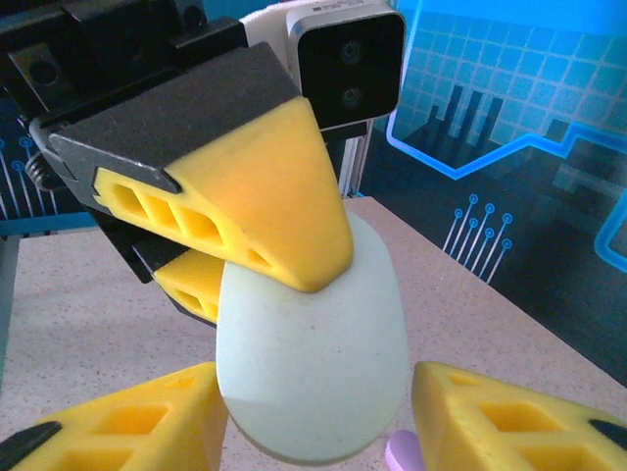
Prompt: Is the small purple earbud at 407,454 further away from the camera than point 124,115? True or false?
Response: true

